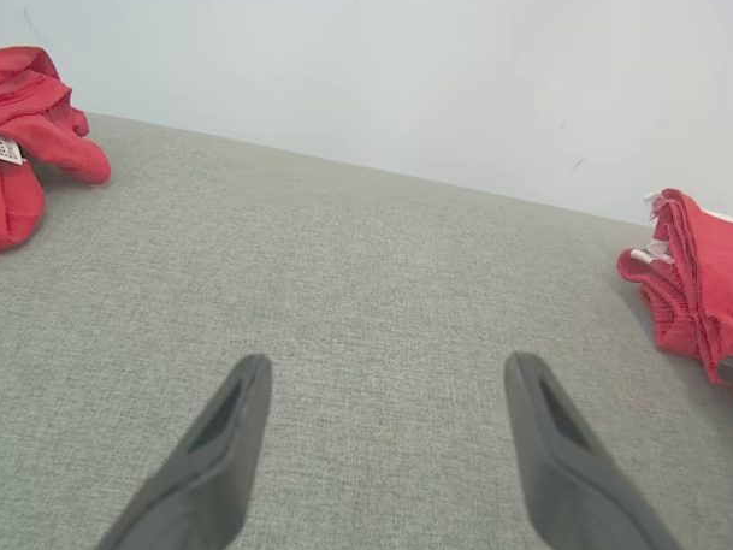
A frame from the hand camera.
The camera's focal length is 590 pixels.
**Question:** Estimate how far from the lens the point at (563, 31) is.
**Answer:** 60.3 cm

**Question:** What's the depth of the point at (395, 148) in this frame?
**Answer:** 65.8 cm

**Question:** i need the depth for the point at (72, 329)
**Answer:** 24.1 cm

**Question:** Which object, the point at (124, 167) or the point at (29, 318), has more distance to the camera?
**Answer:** the point at (124, 167)

